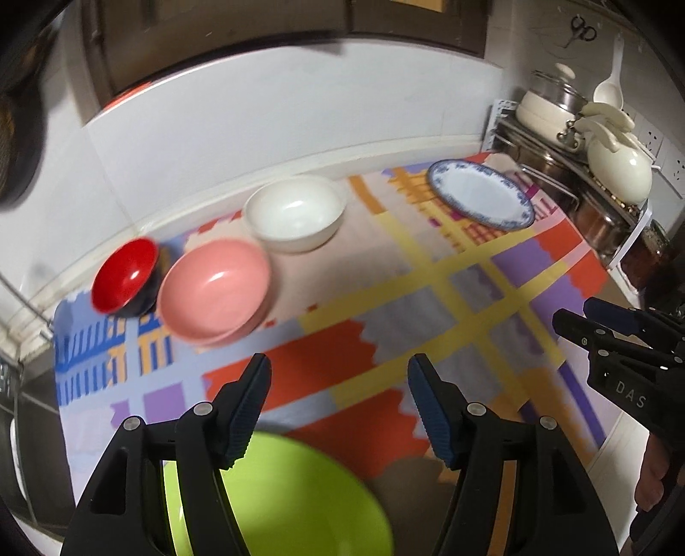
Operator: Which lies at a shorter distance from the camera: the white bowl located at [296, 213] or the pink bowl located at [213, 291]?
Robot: pink bowl
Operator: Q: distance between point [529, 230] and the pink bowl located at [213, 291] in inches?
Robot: 18.7
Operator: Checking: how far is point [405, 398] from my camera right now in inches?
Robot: 8.5
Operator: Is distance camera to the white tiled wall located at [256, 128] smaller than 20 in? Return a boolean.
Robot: true
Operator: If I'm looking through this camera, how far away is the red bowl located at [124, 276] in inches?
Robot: 10.5
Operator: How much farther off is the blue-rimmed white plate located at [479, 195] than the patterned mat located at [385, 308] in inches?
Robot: 4.7
